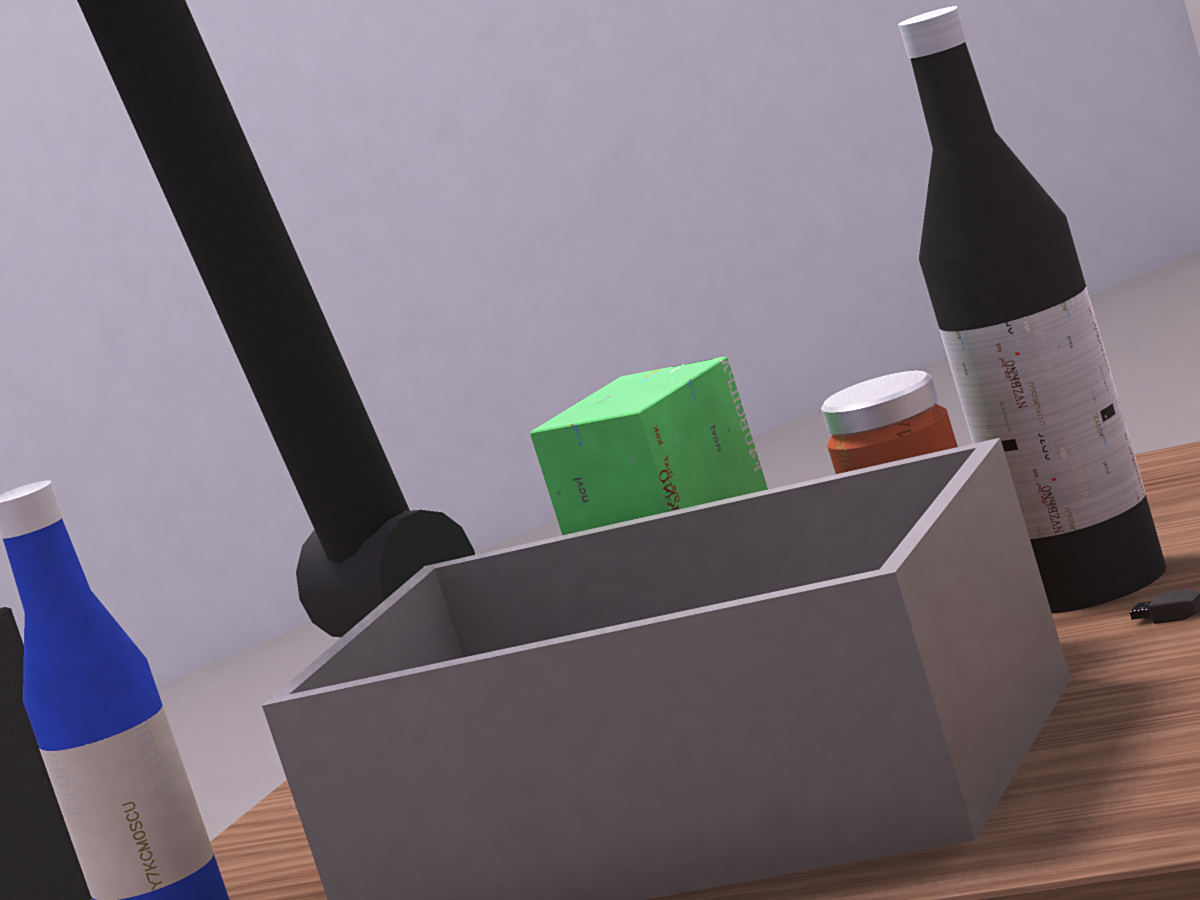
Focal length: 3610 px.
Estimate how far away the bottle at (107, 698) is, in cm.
163.8
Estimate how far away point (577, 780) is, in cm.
155.7
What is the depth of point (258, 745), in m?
4.682
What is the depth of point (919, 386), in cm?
171.8
